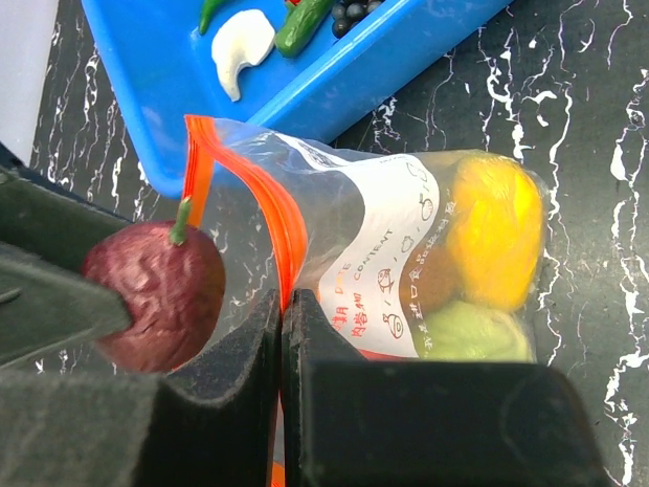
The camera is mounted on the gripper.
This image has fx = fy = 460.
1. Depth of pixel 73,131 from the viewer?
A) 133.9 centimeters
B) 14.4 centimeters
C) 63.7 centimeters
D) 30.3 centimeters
C
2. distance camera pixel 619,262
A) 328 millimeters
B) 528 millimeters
A
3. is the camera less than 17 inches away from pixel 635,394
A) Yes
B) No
A
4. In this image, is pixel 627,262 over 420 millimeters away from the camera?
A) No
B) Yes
A
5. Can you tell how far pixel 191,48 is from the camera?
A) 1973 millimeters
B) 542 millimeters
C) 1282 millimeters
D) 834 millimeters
B
